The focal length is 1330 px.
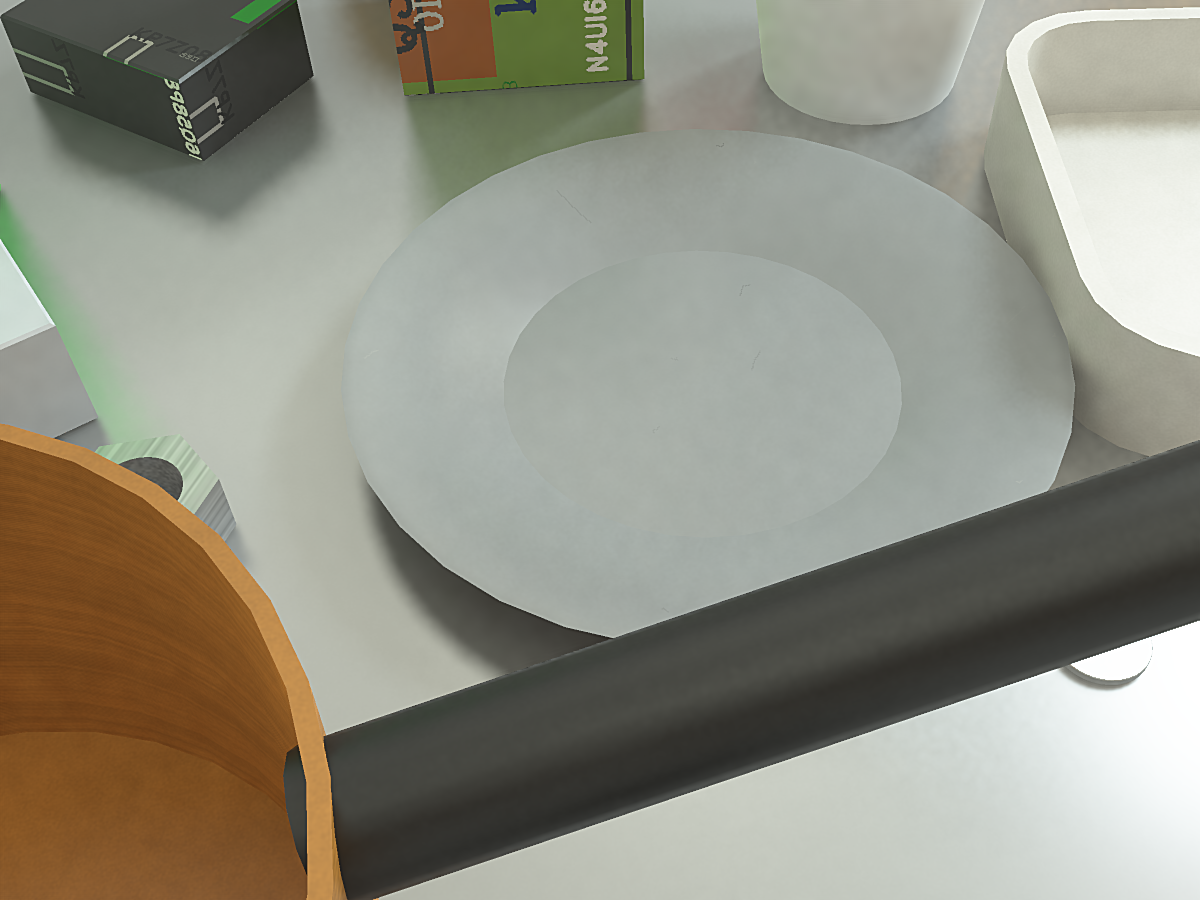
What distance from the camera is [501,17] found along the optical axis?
0.41m

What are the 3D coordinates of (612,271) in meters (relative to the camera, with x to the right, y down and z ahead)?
(0.003, -0.049, 0.364)

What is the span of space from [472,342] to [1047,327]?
0.14m

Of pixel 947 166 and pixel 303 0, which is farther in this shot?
pixel 303 0

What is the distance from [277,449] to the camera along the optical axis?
1.082 ft

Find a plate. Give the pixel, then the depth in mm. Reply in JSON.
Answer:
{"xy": [697, 373], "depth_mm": 337}

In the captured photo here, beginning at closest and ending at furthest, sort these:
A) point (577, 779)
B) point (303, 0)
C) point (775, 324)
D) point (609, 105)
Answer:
point (577, 779), point (775, 324), point (609, 105), point (303, 0)

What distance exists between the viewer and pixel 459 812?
16.3cm

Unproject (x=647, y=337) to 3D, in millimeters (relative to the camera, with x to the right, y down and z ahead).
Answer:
(12, -29, 346)

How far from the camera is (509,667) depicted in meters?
0.29

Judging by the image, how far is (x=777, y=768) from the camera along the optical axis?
0.880 feet

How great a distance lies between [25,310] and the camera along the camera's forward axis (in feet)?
1.04

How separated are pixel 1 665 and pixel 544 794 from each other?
144 mm

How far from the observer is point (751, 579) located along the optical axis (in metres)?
0.28

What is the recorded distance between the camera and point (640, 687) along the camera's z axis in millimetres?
164

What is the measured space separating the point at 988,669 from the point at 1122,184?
0.860 feet

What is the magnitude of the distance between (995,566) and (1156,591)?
2.0 cm

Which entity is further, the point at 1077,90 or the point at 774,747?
the point at 1077,90
